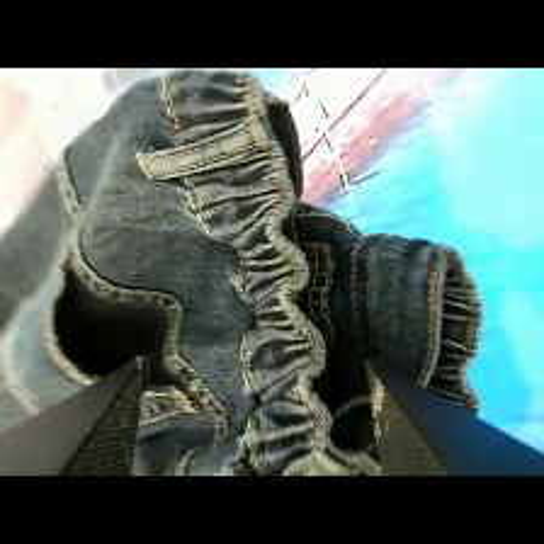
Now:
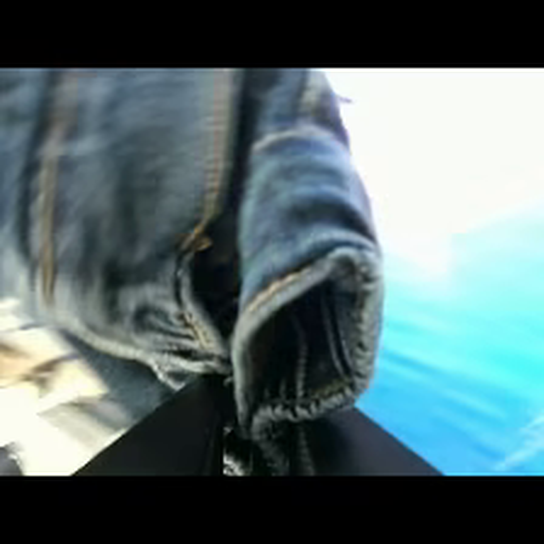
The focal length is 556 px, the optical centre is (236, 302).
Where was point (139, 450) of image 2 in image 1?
on the gripper
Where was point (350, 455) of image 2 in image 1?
on the gripper
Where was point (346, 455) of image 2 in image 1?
on the gripper
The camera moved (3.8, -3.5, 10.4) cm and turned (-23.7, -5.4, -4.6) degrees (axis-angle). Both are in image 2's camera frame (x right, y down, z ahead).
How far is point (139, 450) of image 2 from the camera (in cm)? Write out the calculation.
In image 1: it moves with the camera, so can't triangulate
Depth ≈ 10.8 cm
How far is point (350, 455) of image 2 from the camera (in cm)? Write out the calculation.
In image 1: it moves with the camera, so can't triangulate
Depth ≈ 10.6 cm
